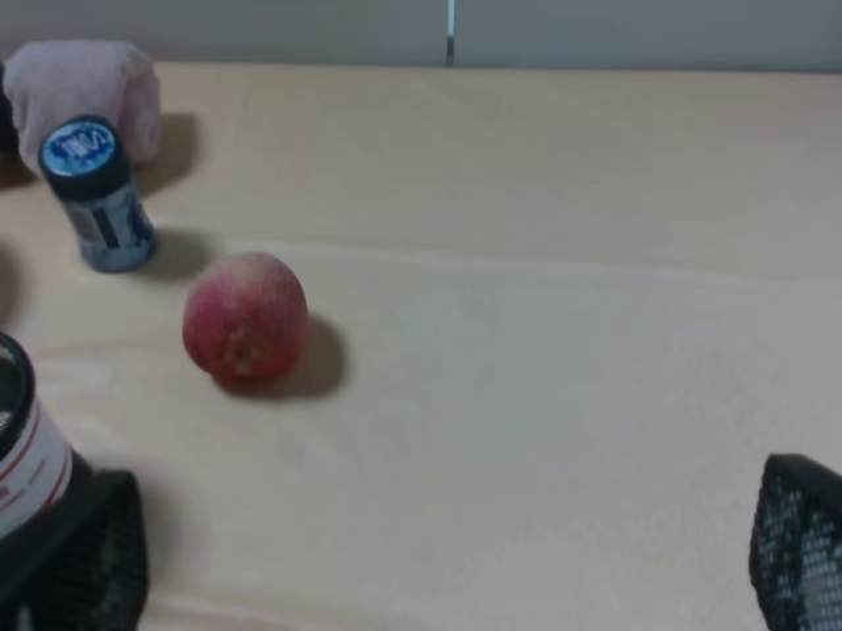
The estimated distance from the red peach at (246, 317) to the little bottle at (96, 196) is 13 centimeters.
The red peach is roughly 7 centimeters across.
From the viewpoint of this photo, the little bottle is 47 centimeters away.
